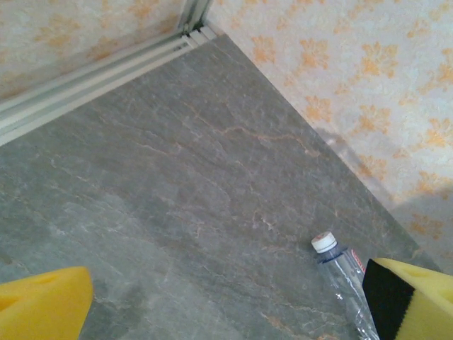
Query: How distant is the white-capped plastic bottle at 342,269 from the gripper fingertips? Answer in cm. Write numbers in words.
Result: thirty-four centimetres
